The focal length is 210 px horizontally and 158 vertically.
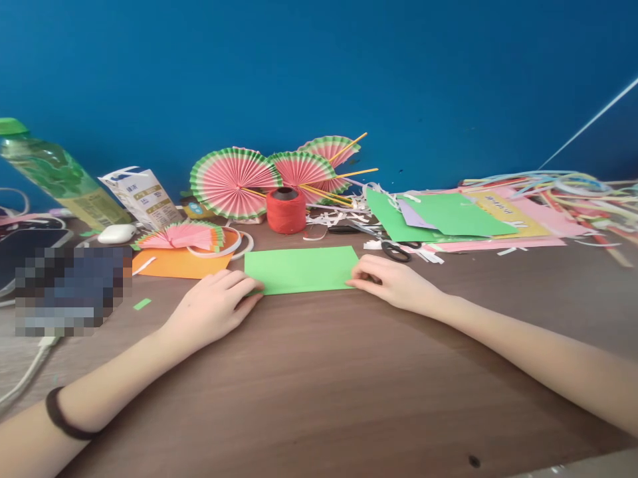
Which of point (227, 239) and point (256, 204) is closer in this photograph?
point (227, 239)

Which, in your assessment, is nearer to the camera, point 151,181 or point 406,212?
point 151,181

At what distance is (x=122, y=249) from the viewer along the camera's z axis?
1.030ft

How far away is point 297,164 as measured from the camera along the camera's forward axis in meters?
0.345

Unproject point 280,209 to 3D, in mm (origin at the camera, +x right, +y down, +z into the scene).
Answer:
(-60, -62, 326)

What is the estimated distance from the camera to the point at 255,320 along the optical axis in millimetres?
247

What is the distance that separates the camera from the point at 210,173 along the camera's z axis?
1.048 ft

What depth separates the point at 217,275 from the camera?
0.778 ft

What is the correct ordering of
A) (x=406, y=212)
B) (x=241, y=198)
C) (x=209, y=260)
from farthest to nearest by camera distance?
(x=406, y=212) > (x=241, y=198) > (x=209, y=260)

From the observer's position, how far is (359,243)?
0.368 metres

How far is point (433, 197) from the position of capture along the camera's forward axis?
486mm

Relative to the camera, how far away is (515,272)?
1.132ft

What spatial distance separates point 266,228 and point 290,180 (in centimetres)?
12.3

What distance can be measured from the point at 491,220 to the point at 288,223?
14.90 inches

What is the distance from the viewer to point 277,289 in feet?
0.932

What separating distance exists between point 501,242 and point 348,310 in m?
0.320

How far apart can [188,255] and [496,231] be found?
1.711 ft

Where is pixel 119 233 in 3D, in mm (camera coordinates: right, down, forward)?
(-333, -13, 328)

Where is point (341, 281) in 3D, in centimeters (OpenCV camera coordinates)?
(3.0, 7.8, 29.9)

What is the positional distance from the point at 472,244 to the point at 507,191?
0.254m

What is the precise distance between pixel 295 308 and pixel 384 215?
274 mm

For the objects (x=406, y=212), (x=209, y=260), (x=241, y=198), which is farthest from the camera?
(x=406, y=212)
